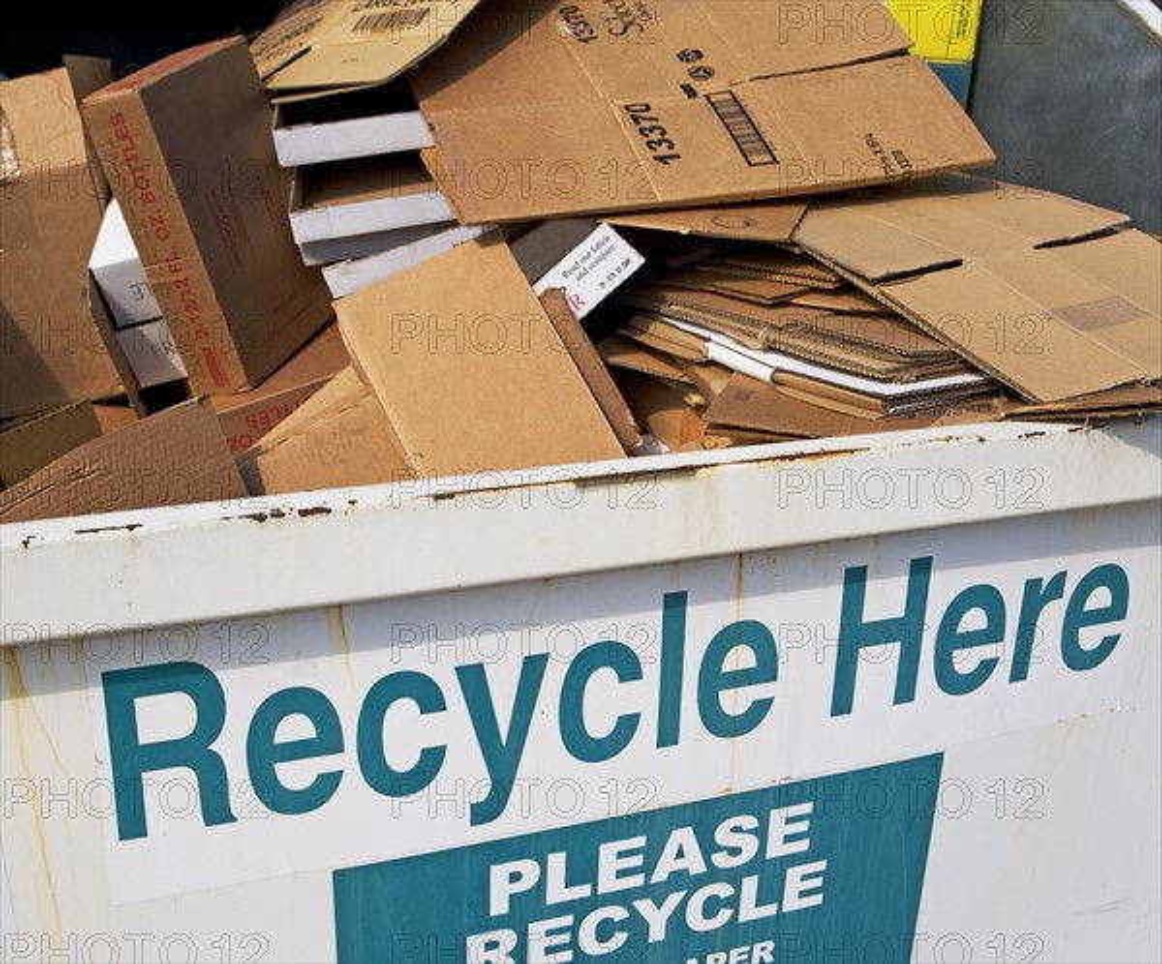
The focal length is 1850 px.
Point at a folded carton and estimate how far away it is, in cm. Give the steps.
Location: (208, 213)
Endpoints: (165, 59), (258, 380)
Span in the image = √((258 - 165)² + (380 - 59)²) = 334 px
True span ≈ 37.4 cm
Distance from the camera = focal length · true span / span in the image = 1850 · 37.4 / 334 = 207.2 cm
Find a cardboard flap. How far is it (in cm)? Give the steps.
Location: (942, 225)
Endpoints: (795, 237), (1124, 217)
Span in the image = √((1124 - 795)² + (237 - 217)²) = 330 px
True span ≈ 36.0 cm
Distance from the camera = focal length · true span / span in the image = 1850 · 36.0 / 330 = 201.8 cm
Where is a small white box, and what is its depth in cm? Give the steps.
Location: (121, 271)
Endpoints: (107, 208), (136, 324)
Span in the image = √((136 - 107)² + (324 - 208)²) = 120 px
True span ≈ 13.6 cm
Distance from the camera = focal length · true span / span in the image = 1850 · 13.6 / 120 = 209.7 cm
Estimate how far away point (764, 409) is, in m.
1.875
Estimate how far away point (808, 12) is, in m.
2.220
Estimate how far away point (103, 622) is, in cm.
155.3
